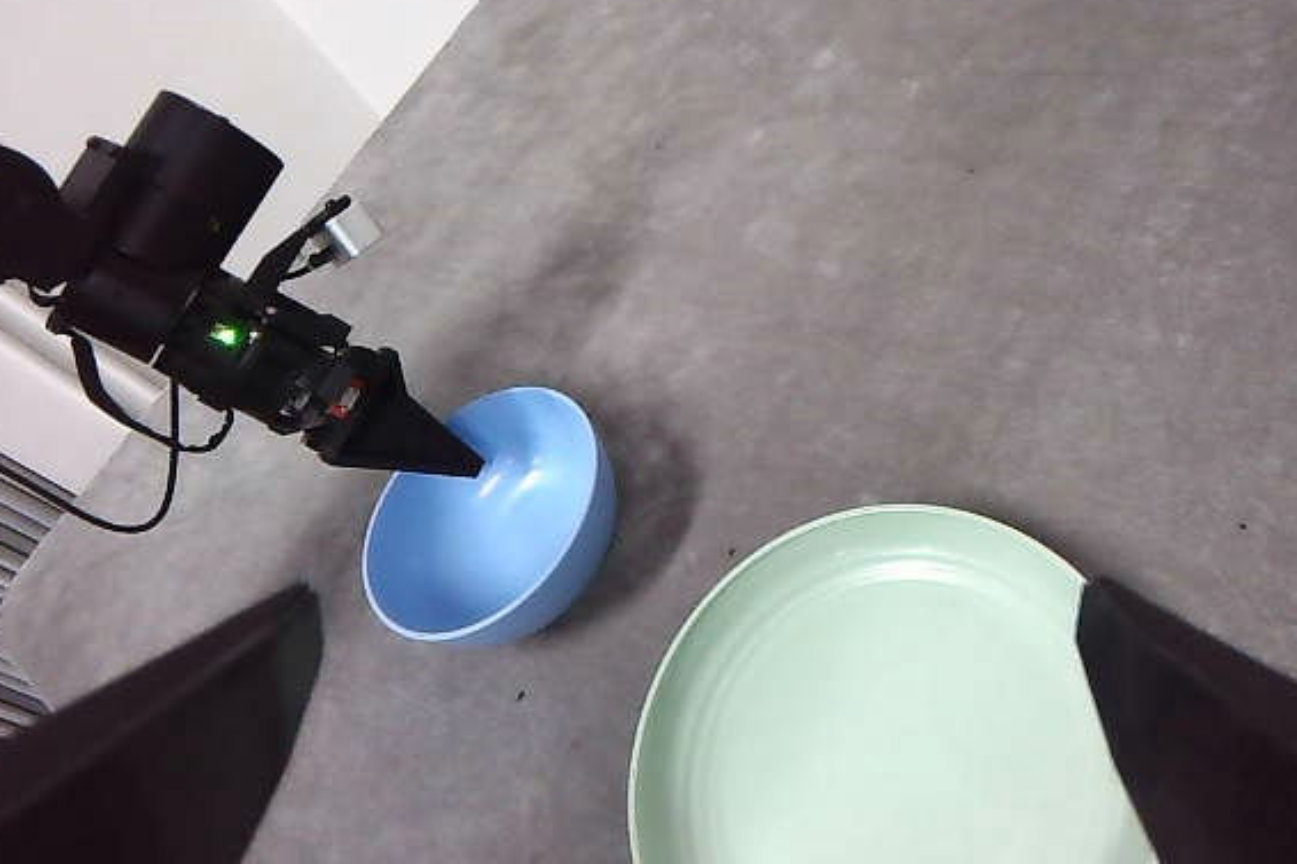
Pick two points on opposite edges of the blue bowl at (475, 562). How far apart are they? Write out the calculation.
Real size: about 12.9 cm
Edges: (397, 629), (591, 427)
Apparent size = sqrt((591 - 397)^2 + (629 - 427)^2) = 280 px
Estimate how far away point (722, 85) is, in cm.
71.0
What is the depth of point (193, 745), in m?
0.097
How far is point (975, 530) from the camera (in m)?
0.410
